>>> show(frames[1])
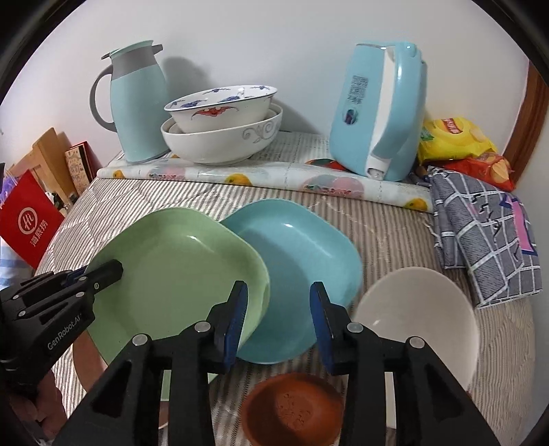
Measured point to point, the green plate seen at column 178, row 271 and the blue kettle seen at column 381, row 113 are 27.8 centimeters apart.
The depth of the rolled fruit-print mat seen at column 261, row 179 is 26.4 centimeters.
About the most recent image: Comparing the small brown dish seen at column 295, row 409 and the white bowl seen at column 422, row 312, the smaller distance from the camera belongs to the small brown dish.
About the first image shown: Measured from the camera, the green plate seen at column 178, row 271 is 16.1 centimeters away.
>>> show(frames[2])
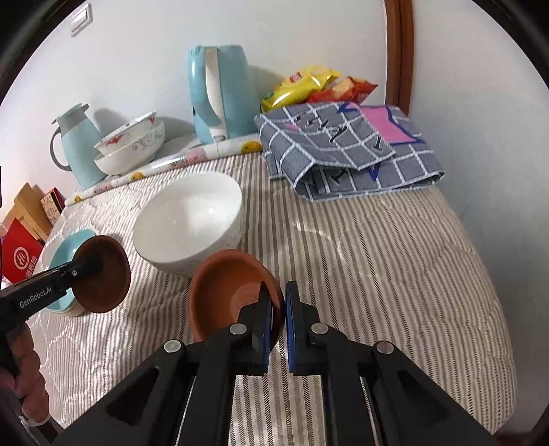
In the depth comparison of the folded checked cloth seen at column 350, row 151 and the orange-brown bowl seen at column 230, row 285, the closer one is the orange-brown bowl.
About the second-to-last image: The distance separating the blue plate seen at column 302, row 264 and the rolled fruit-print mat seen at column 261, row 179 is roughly 12.7 centimeters.
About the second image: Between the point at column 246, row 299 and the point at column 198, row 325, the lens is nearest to the point at column 198, row 325.
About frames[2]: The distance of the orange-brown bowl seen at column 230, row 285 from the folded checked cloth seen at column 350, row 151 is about 24.5 centimeters.
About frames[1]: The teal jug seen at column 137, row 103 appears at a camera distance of 25.0 centimeters.
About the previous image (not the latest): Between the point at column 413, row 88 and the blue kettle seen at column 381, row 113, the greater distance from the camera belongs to the blue kettle seen at column 381, row 113.
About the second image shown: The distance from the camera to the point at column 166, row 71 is 34.5 centimeters.
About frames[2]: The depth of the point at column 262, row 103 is 37.2 centimeters.
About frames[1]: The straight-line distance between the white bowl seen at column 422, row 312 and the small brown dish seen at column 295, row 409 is 13.4 centimeters.
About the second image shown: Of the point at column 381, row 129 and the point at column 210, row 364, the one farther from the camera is the point at column 381, row 129.
